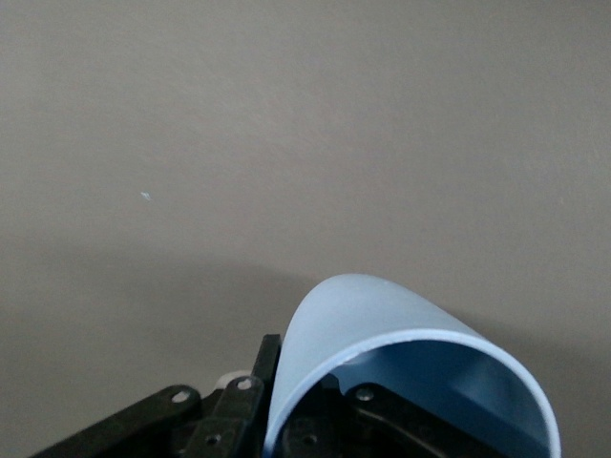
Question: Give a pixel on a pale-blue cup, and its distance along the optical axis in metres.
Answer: (382, 316), 0.124 metres

